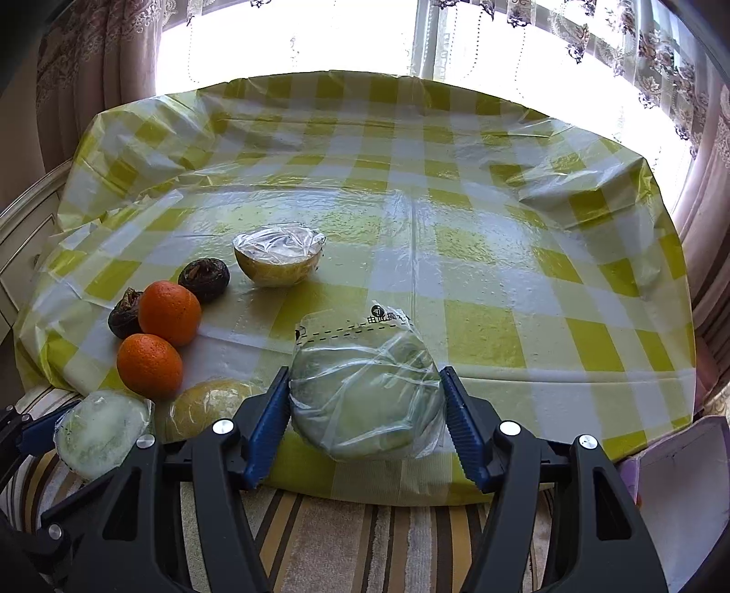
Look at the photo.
Q: So which is further, the spot at (331, 433) or the spot at (543, 419)? Answer in a sentence.
A: The spot at (543, 419) is the farther one.
Q: Is the spot at (320, 243) nearer the camera than the spot at (459, 243) is? Return a boolean.
A: true
Q: Can you see whether the spot at (563, 343) or the spot at (346, 146) is farther from the camera? Answer in a sentence.
A: The spot at (346, 146) is further away.
Q: What's the camera's distance to the spot at (441, 366)? Tell me briefly.
A: About 6.3 inches from the camera.
Q: What's the length of the vector from the spot at (331, 433) to the spot at (563, 343)? Tell me briefly.
A: About 7.3 inches.
